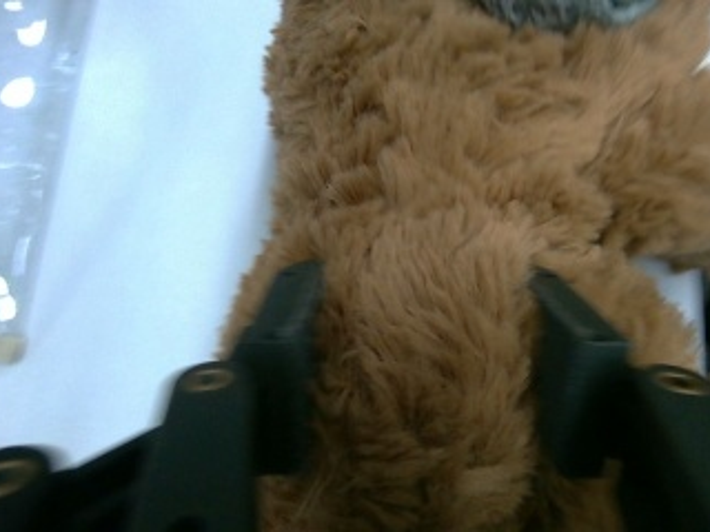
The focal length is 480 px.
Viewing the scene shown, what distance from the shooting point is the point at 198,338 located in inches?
8.51

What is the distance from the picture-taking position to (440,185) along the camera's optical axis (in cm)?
10.4

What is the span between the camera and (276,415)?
2.97 inches

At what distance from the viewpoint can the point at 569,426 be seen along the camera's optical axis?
0.075 m

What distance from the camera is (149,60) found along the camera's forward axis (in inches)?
9.89

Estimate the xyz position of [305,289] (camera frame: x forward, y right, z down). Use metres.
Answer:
(0.089, -0.009, 0.004)

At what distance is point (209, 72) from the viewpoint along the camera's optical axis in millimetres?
246

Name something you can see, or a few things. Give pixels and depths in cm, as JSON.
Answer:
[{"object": "furry limb", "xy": [422, 366], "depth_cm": 8.6}]

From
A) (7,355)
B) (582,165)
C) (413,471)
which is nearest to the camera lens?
(413,471)

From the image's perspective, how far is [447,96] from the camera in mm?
120

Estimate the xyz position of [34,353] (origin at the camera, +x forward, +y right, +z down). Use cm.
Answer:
(22.3, -14.6, 4.0)

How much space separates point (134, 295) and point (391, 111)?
16.1 cm

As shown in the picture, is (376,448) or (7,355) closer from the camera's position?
(376,448)

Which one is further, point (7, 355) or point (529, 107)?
point (7, 355)

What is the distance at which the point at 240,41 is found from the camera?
248mm

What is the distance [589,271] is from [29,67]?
292 mm

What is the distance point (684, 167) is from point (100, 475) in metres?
0.142

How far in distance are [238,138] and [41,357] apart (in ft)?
0.445
